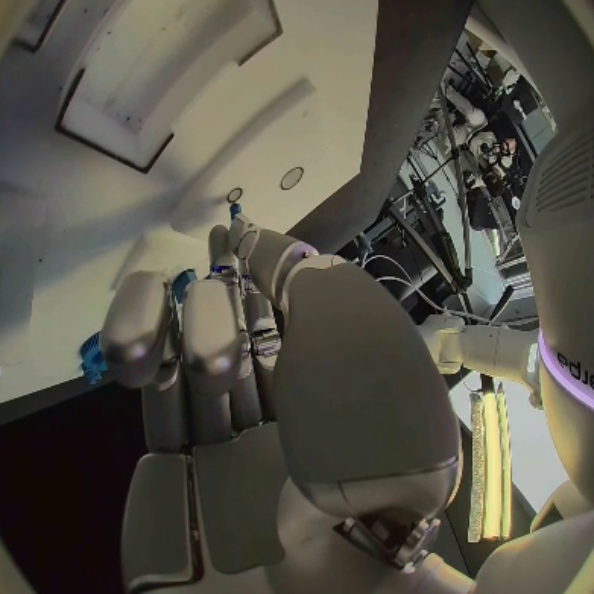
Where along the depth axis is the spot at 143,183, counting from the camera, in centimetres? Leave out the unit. 8.2
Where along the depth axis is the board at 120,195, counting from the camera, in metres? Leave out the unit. 0.076
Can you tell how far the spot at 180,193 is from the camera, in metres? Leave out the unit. 0.105
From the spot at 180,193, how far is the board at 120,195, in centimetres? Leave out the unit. 3.6
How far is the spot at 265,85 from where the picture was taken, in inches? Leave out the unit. 3.2
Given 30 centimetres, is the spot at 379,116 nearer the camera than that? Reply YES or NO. YES.
